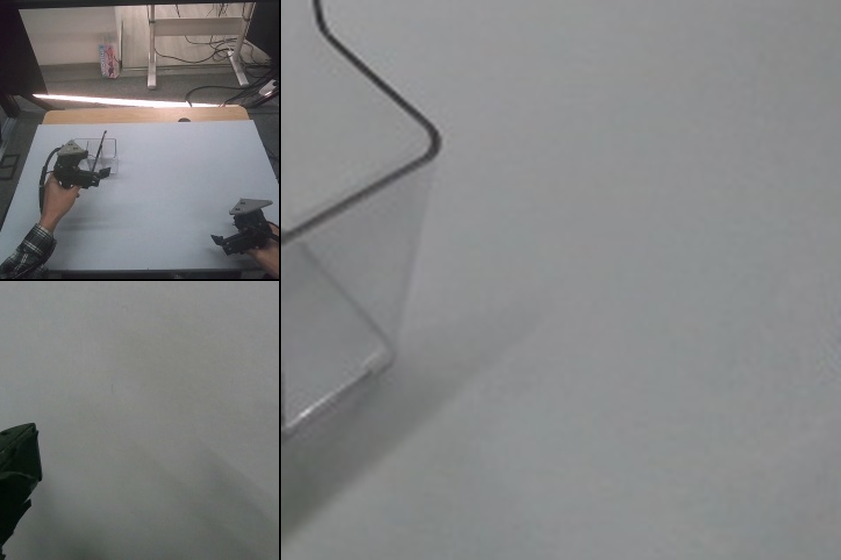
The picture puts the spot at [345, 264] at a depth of 15 cm.
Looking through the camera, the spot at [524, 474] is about 21 cm away.
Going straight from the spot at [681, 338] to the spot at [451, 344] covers 7 cm.
